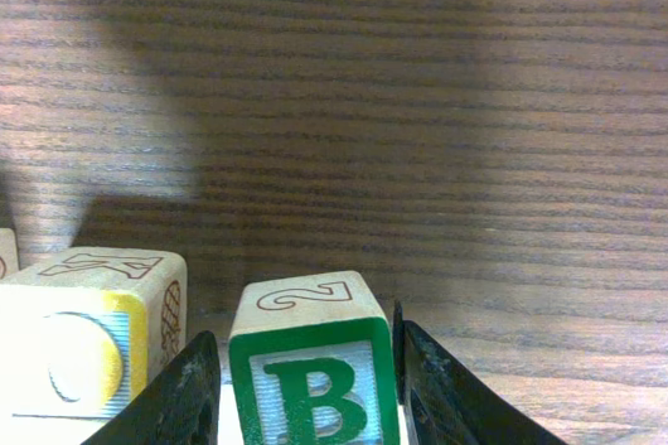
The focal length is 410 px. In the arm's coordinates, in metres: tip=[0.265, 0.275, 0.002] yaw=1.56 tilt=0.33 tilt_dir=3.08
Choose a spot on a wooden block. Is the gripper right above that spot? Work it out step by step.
Wooden block: at (82, 338)
Spot straight below the gripper: (297, 366)
Gap right in the image: about -0.039 m
Gap up in the image: about 0.015 m
Image right, in the arm's axes = (cos(yaw), sin(yaw)) = (cos(1.56), sin(1.56)) = (0.011, 1.000)
Image up, in the arm's axes = (-sin(yaw), cos(yaw)) = (-1.000, 0.011)
Move = gap right * image right + gap up * image up = -0.039 * (0.011, 1.000) + 0.015 * (-1.000, 0.011) = (-0.015, -0.039) m
Target = tip + move = (0.265, 0.275) + (-0.015, -0.039) = (0.250, 0.236) m
Length of the move = sqrt((-0.015)^2 + (-0.039)^2) = 0.042 m
Lined up (within 0.02 m)? 0.042 >= 0.02, so no
